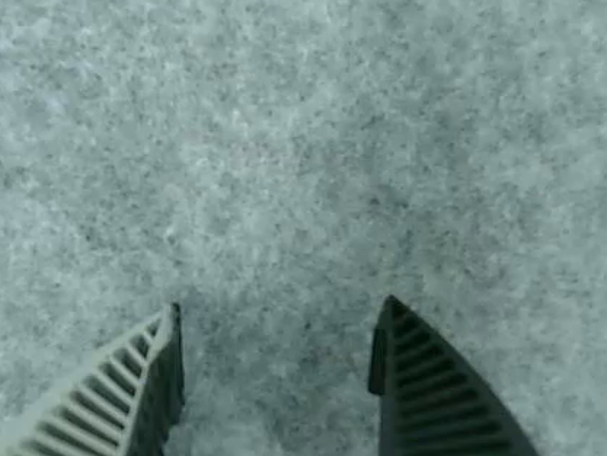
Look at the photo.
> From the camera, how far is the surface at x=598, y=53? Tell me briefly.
About 15.4 cm from the camera.
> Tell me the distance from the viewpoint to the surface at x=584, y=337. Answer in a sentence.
Its depth is about 15.8 cm.
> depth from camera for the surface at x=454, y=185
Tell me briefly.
14.6 cm from the camera.
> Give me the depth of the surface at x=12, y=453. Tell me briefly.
About 8.6 cm.
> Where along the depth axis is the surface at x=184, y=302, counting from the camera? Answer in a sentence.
Its depth is about 13.0 cm.
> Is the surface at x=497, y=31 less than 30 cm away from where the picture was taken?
Yes.
